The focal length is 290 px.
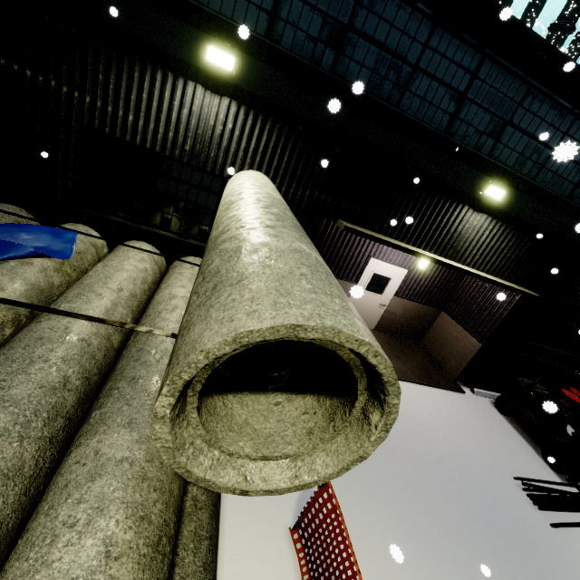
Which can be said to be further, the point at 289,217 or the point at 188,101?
the point at 188,101

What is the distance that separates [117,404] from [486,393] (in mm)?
10585

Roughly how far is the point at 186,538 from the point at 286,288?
295 centimetres

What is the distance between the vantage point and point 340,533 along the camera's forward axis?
3.16 metres

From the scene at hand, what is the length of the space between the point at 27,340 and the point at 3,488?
1.45 m

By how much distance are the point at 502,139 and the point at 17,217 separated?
955 centimetres

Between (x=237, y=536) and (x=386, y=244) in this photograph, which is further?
(x=386, y=244)

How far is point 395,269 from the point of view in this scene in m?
9.55

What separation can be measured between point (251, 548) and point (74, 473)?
262cm

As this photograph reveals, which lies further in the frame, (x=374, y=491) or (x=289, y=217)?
(x=374, y=491)

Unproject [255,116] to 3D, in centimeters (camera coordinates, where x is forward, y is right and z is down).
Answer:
(525, -63, -314)

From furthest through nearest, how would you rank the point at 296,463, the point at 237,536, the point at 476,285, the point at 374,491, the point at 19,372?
the point at 476,285 > the point at 374,491 > the point at 237,536 > the point at 19,372 > the point at 296,463

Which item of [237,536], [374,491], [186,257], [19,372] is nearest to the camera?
[19,372]

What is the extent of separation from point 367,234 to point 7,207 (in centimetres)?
661

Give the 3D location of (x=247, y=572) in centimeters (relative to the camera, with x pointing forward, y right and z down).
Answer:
(342, -50, 333)

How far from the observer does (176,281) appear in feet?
16.5

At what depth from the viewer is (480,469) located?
6379 mm

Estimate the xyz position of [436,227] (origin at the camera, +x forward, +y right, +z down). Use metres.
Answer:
(6.80, 3.43, -1.48)

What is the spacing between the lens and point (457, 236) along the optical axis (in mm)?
6996

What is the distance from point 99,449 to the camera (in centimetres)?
233

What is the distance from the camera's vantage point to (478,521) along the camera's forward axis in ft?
17.0

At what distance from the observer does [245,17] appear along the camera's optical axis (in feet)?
15.5

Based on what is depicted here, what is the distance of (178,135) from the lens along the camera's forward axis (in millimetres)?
5219
